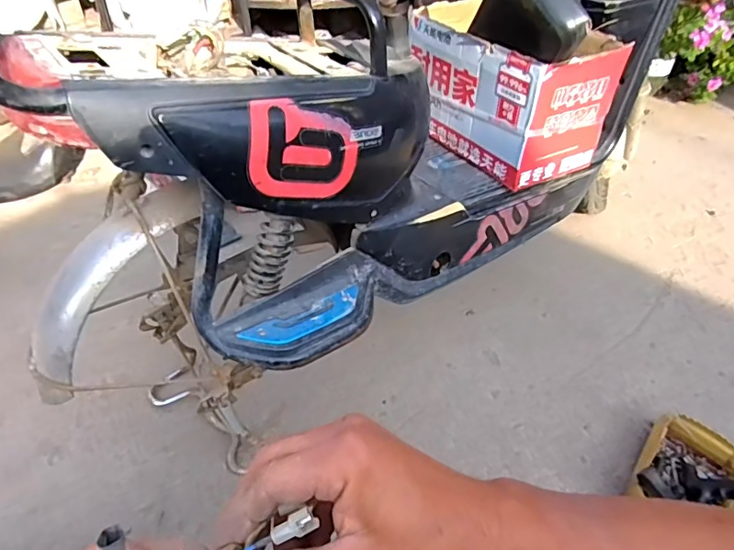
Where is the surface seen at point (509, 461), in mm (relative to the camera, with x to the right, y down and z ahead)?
(229, 299, 831)

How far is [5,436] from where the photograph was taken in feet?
2.688

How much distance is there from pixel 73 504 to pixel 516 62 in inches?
35.13

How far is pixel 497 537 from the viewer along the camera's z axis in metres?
0.252

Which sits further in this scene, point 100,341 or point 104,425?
point 100,341

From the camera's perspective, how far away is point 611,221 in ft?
4.117

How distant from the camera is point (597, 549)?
251 millimetres

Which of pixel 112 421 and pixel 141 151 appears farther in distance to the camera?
pixel 112 421

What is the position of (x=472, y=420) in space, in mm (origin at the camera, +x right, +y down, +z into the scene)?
(182, 251, 890)

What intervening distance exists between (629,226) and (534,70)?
0.699 m

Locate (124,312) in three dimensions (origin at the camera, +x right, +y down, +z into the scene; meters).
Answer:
(-0.463, 0.072, 1.000)

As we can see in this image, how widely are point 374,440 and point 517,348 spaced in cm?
81.3

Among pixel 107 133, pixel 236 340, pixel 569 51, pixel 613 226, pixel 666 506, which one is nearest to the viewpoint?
pixel 666 506

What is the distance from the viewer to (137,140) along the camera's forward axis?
16.80 inches

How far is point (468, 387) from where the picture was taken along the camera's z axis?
0.943 meters

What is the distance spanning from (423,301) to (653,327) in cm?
46.8

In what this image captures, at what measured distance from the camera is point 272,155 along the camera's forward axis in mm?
495

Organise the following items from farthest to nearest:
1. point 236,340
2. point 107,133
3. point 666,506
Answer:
point 236,340, point 107,133, point 666,506

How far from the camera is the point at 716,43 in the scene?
58.25 inches

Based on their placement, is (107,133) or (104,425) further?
(104,425)

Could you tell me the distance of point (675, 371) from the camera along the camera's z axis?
3.137 feet

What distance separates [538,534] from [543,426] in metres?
0.680

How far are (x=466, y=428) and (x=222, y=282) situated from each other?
1.544ft
